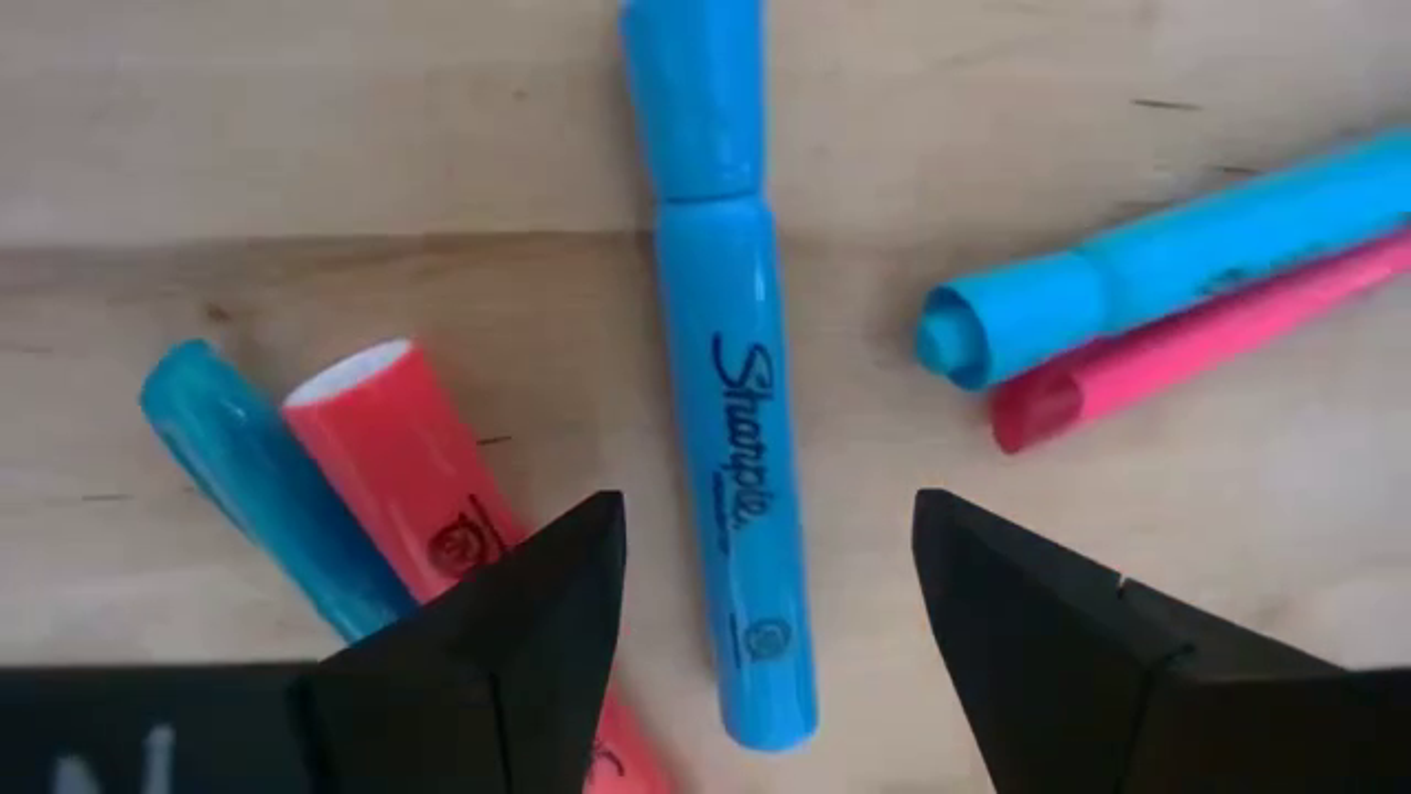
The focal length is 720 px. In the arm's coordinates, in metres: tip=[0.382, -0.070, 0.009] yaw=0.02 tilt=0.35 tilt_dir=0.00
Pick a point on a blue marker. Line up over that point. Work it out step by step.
Blue marker: at (693, 36)
Going straight down, the gripper lands at: (777, 527)
Error right in the picture ≈ -0.012 m
Error up in the picture ≈ 0.067 m
Picture right, in the arm's axes = (cos(yaw), sin(yaw)) = (cos(0.02), sin(0.02)) = (1.000, 0.020)
Picture up, in the arm's axes = (-sin(yaw), cos(yaw)) = (-0.020, 1.000)
Move = error right * picture right + error up * picture up = -0.012 * (1.000, 0.020) + 0.067 * (-0.020, 1.000) = (-0.013, 0.067) m
Target = tip + move = (0.382, -0.070) + (-0.013, 0.067) = (0.369, -0.003) m
Length of the move = sqrt((-0.013)^2 + 0.067^2) = 0.068 m
Already lined up (within 0.02 m)? 0.068 >= 0.02, so no
